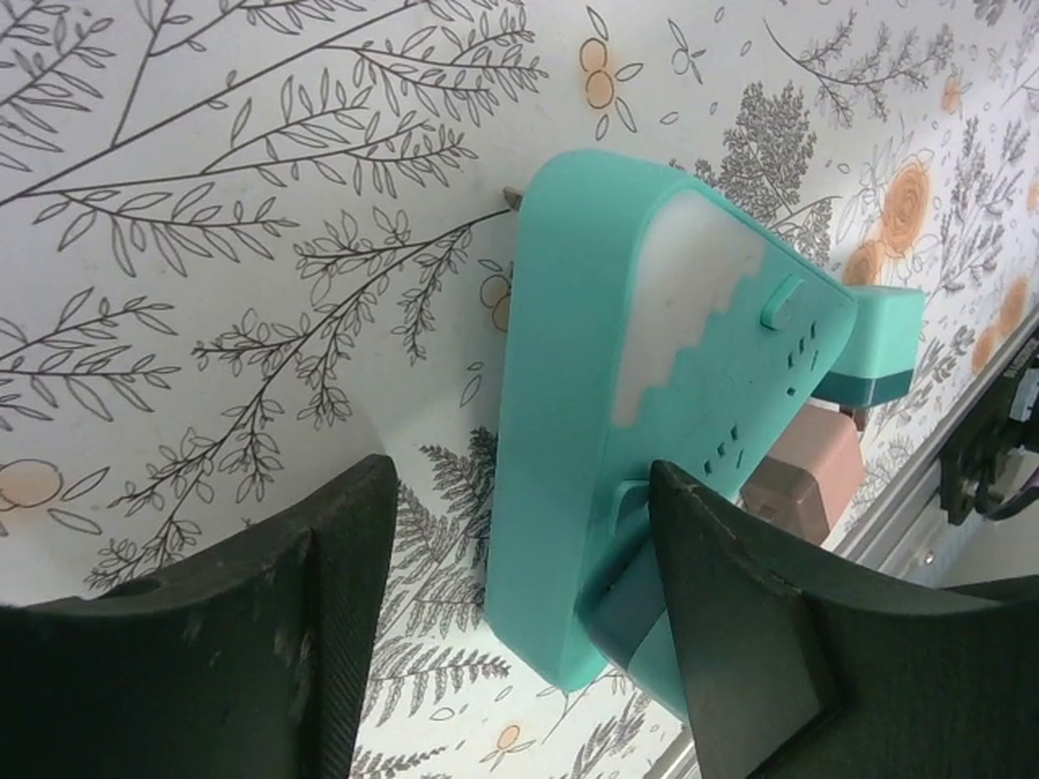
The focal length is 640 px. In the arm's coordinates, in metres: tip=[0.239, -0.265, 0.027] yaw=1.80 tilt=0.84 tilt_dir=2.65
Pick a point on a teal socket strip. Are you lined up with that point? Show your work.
Teal socket strip: pixel (567, 408)
Going straight down, the gripper lands at: (518, 470)
Gap right in the image: about -0.003 m
Gap up in the image: about 0.021 m
Image right, in the arm's axes = (cos(yaw), sin(yaw)) = (cos(1.80), sin(1.80)) = (-0.227, 0.974)
Image up, in the arm's axes = (-sin(yaw), cos(yaw)) = (-0.974, -0.227)
Move = gap right * image right + gap up * image up = -0.003 * (-0.227, 0.974) + 0.021 * (-0.974, -0.227) = (-0.020, -0.008) m
New position = tip + move = (0.239, -0.265) + (-0.020, -0.008) = (0.219, -0.273) m
Distance to move = sqrt((-0.020)^2 + (-0.008)^2) = 0.022 m
Lined up (within 0.02 m)? 0.022 >= 0.02, so no
